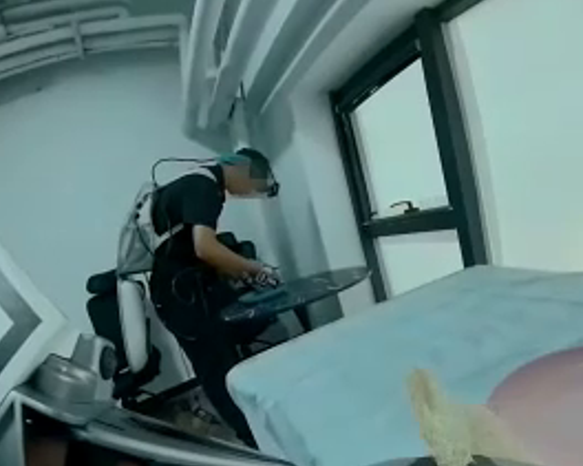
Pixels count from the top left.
What distance separates point (x=444, y=255) from the camera?
(A) 2.47 metres (B) 1.51 metres (C) 4.06 metres
Answer: B
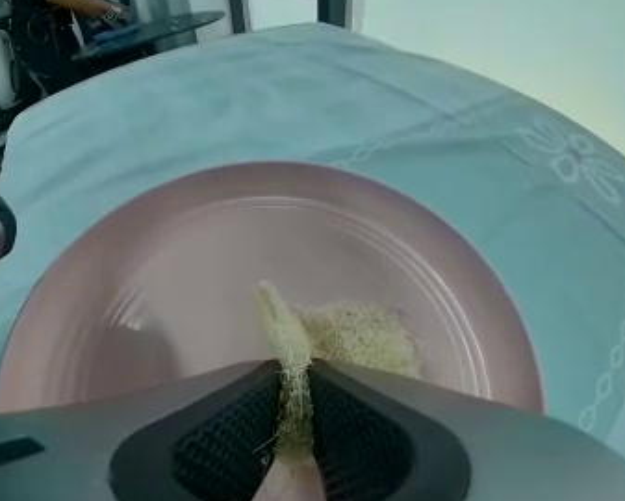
What distance separates the worktop at (x=446, y=141) from the camera?
(A) 0.50 metres (B) 0.14 metres (C) 0.26 metres
Answer: C
